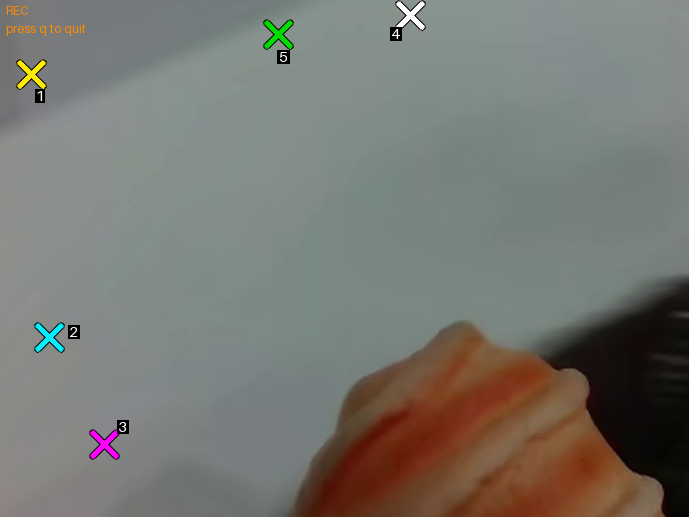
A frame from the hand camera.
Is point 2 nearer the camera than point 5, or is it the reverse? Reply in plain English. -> Between point 5 and point 2, the nearer to the camera turns out to be point 2.
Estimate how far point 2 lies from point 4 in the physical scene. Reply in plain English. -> The segment joining point 4 and point 2 has a length of 272 mm.
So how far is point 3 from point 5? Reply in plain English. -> Point 3 and point 5 are 246 mm apart.
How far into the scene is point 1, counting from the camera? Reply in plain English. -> The depth of point 1 is 503 mm.
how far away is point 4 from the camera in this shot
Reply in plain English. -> The distance between the camera and point 4 comes out to 604 mm.
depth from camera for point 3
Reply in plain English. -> From the viewpoint of this photo, point 3 is 444 mm away.
